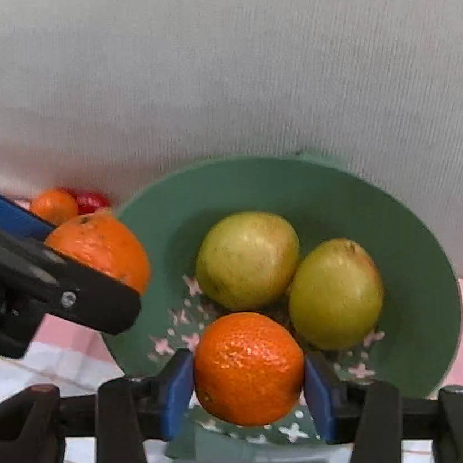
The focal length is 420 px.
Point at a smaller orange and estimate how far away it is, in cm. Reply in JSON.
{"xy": [248, 370], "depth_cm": 11.8}
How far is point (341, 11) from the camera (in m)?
0.243
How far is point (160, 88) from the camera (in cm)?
29.4
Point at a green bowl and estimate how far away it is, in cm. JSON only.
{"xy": [420, 271], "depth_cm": 26.0}
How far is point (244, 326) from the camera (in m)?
0.127
